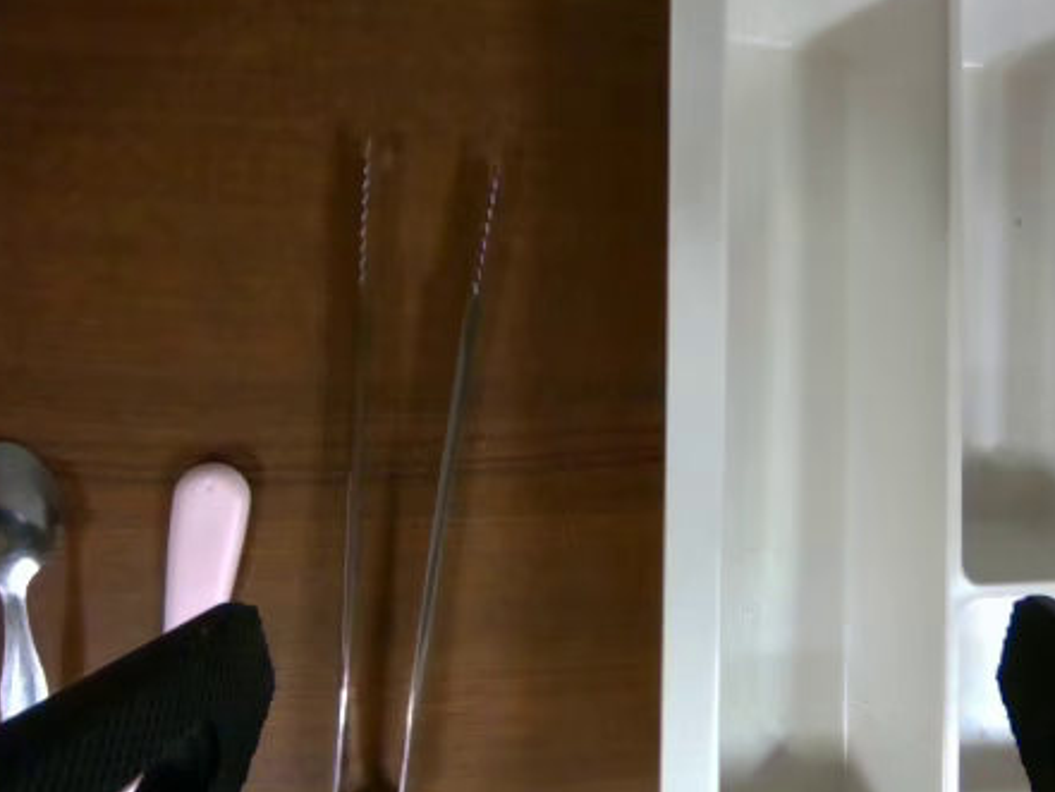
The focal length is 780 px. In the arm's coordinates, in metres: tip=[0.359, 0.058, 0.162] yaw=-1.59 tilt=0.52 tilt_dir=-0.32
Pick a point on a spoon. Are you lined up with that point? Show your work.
Spoon: at (3, 513)
Going straight down, the gripper lands at: (549, 488)
Error right in the image ≈ -0.163 m
Error up in the image ≈ -0.007 m
Image right, in the arm's axes = (cos(yaw), sin(yaw)) = (cos(-1.59), sin(-1.59)) = (-0.019, -1.000)
Image up, in the arm's axes = (-sin(yaw), cos(yaw)) = (1.000, -0.019)
Move = error right × image right + error up × image up = -0.163 × (-0.019, -1.000) + (-0.007) × (1.000, -0.019) = (-0.004, 0.163) m
Goal = tip + move = (0.359, 0.058) + (-0.004, 0.163) = (0.355, 0.221) m
Length of the move = √((-0.004)² + 0.163²) = 0.163 m
Lined up (within 0.02 m)? 0.163 ≥ 0.02, so no
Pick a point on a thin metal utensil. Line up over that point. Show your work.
Thin metal utensil: at (491, 202)
Going straight down, the gripper lands at: (549, 488)
Error right in the image ≈ -0.021 m
Error up in the image ≈ 0.097 m
Image right, in the arm's axes = (cos(yaw), sin(yaw)) = (cos(-1.59), sin(-1.59)) = (-0.019, -1.000)
Image up, in the arm's axes = (-sin(yaw), cos(yaw)) = (1.000, -0.019)
Move = error right × image right + error up × image up = -0.021 × (-0.019, -1.000) + 0.097 × (1.000, -0.019) = (0.097, 0.019) m
Goal = tip + move = (0.359, 0.058) + (0.097, 0.019) = (0.456, 0.077) m
Length of the move = √(0.097² + 0.019²) = 0.099 m
Lined up already (within 0.02 m)? 0.099 ≥ 0.02, so no
